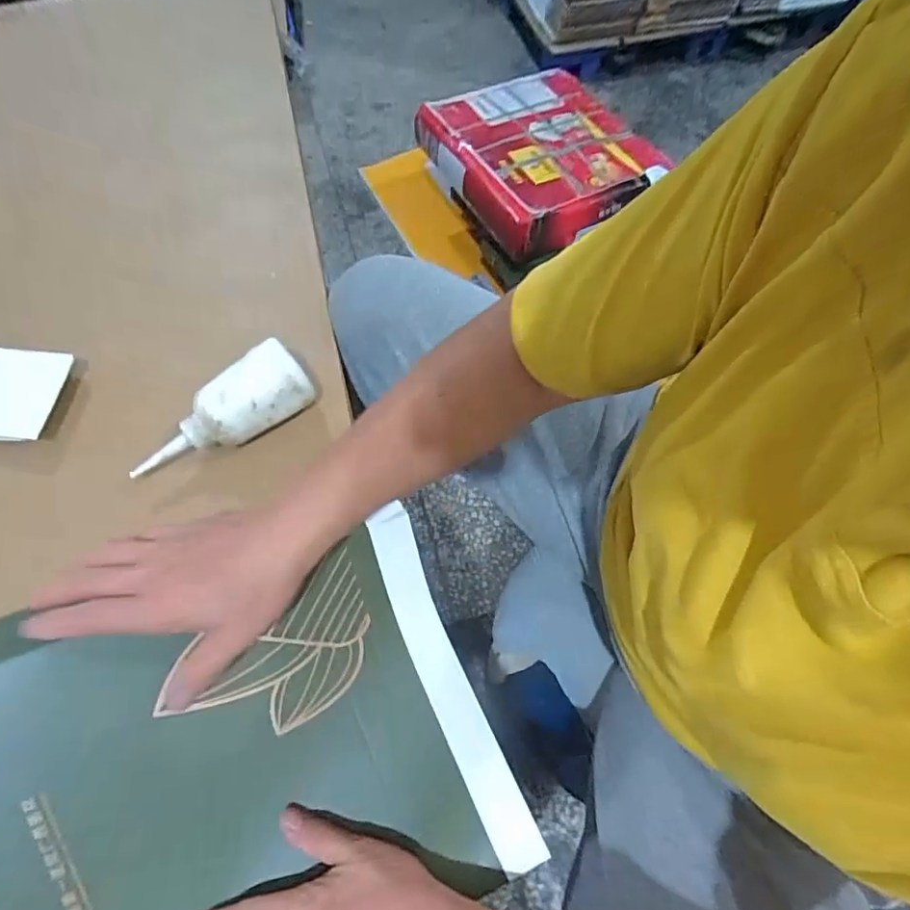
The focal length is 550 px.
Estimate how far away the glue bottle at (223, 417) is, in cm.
47.2
